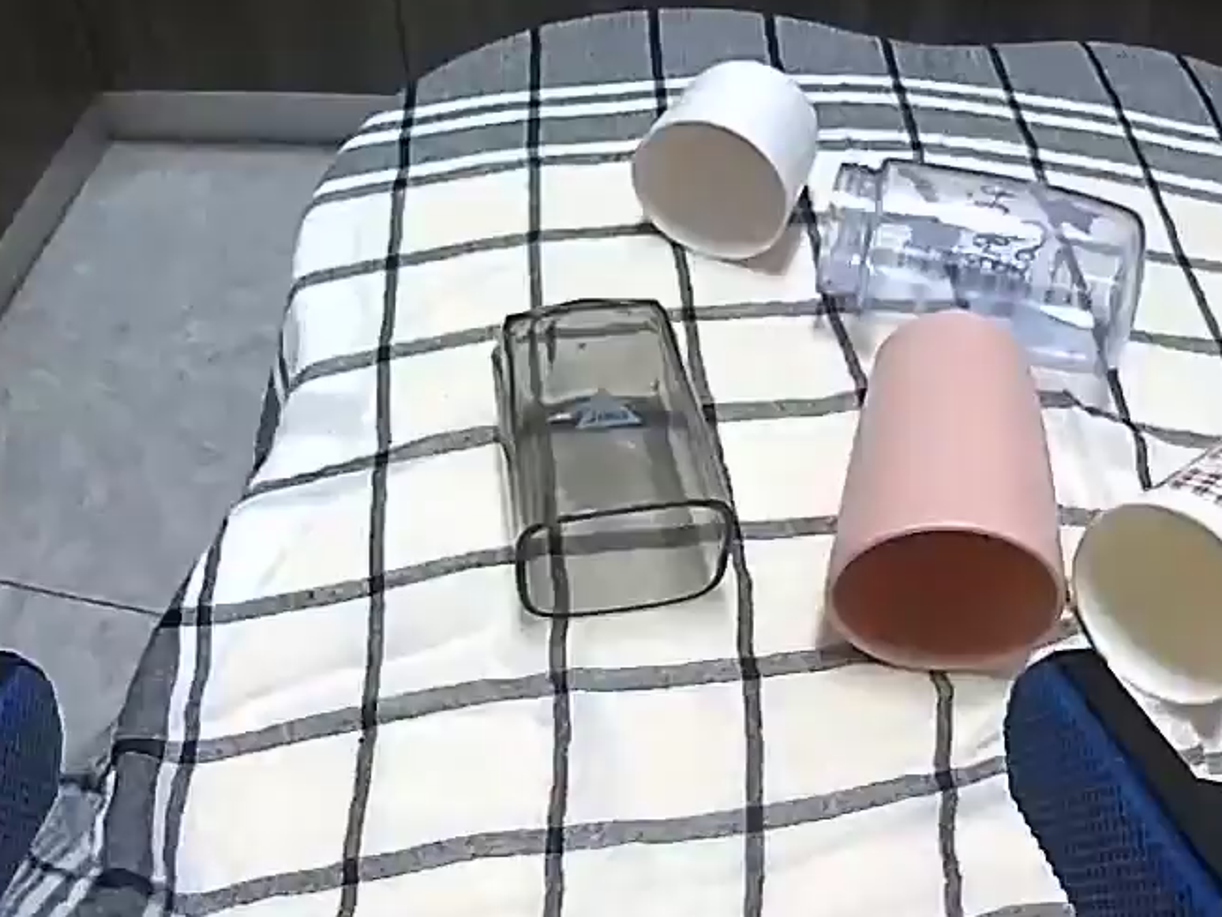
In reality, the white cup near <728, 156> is sixty-four millimetres wide.
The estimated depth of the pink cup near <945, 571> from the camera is three hundred fifty-seven millimetres.
